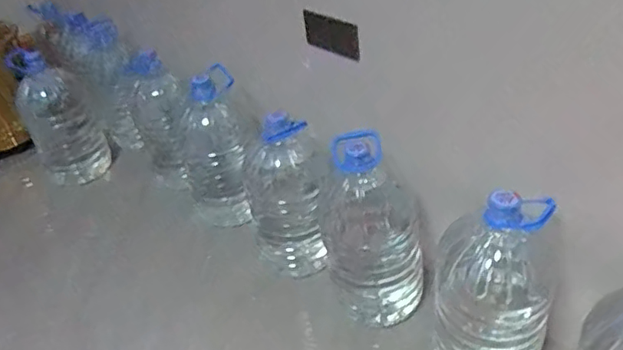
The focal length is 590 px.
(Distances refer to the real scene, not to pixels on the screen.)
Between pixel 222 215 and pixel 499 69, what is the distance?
0.973 meters

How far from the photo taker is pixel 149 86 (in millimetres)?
1979

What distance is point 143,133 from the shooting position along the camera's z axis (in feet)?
7.126

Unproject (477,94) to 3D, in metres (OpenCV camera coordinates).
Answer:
(0.398, -0.194, 1.402)

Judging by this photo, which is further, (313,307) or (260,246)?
(260,246)

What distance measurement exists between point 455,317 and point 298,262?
0.470 metres

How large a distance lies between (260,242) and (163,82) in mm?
654

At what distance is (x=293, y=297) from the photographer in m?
1.661

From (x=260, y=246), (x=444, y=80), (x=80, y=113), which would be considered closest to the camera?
(x=444, y=80)

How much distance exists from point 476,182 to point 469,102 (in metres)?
0.191

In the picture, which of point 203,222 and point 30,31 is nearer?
point 203,222

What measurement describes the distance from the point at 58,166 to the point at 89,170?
11.6 cm

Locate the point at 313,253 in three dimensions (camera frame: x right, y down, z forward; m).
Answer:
(0.005, 0.214, 1.590)

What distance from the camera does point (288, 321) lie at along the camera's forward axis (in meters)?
1.651

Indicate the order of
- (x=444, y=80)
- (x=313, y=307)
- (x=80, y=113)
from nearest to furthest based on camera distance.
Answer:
1. (x=444, y=80)
2. (x=313, y=307)
3. (x=80, y=113)

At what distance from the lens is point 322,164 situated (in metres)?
1.490

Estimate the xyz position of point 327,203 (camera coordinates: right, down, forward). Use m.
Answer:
(0.041, 0.072, 1.465)

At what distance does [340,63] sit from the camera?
4.848 feet

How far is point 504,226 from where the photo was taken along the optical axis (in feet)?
3.611

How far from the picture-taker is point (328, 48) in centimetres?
147.5

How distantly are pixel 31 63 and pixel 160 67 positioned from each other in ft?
1.836

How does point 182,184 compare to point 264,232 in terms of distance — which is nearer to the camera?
point 264,232

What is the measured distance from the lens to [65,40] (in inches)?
90.07
